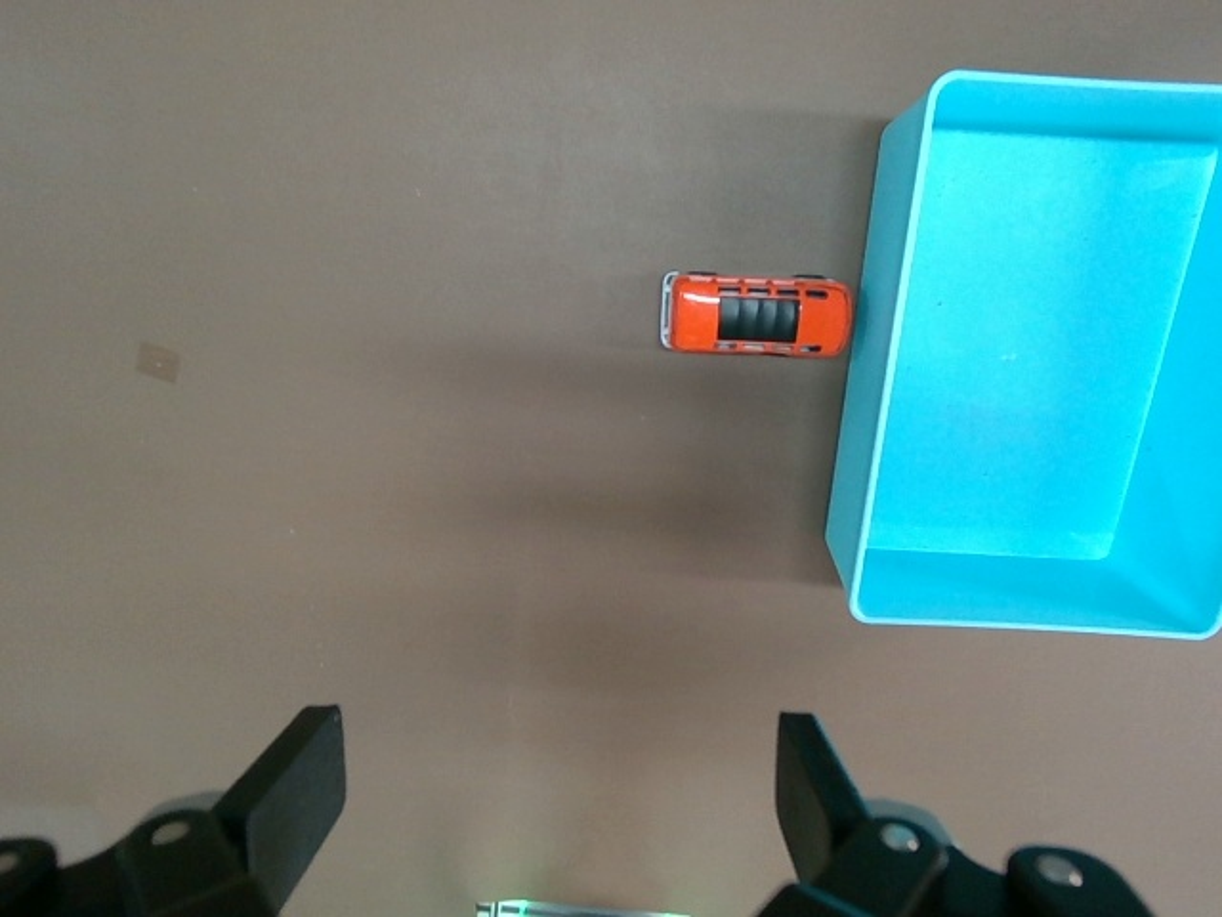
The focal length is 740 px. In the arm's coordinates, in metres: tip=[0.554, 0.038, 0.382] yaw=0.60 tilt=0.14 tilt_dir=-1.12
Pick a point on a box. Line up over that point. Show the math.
Box: pixel (869, 383)
Spot straight below the gripper: (605, 408)
Gap right in the image ≈ 0.167 m
Gap up in the image ≈ 0.029 m
Image right, in the arm's axes = (cos(yaw), sin(yaw)) = (cos(0.60), sin(0.60)) = (0.825, 0.565)
Image up, in the arm's axes = (-sin(yaw), cos(yaw)) = (-0.565, 0.825)
Move = gap right * image right + gap up * image up = 0.167 * (0.825, 0.565) + 0.029 * (-0.565, 0.825) = (0.121, 0.118) m
Goal = tip + move = (0.554, 0.038) + (0.121, 0.118) = (0.675, 0.156) m
Distance to move = sqrt(0.121^2 + 0.118^2) = 0.169 m
Already lined up (within 0.02 m)? 0.169 >= 0.02, so no
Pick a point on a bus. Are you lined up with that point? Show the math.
Bus: pixel (758, 316)
Spot straight below the gripper: (605, 408)
Gap right in the image ≈ 0.098 m
Gap up in the image ≈ 0.070 m
Image right, in the arm's axes = (cos(yaw), sin(yaw)) = (cos(0.60), sin(0.60)) = (0.825, 0.565)
Image up, in the arm's axes = (-sin(yaw), cos(yaw)) = (-0.565, 0.825)
Move = gap right * image right + gap up * image up = 0.098 * (0.825, 0.565) + 0.070 * (-0.565, 0.825) = (0.041, 0.113) m
Goal = tip + move = (0.554, 0.038) + (0.041, 0.113) = (0.595, 0.151) m
Distance to move = sqrt(0.041^2 + 0.113^2) = 0.120 m
Lined up (within 0.02 m)? 0.120 >= 0.02, so no
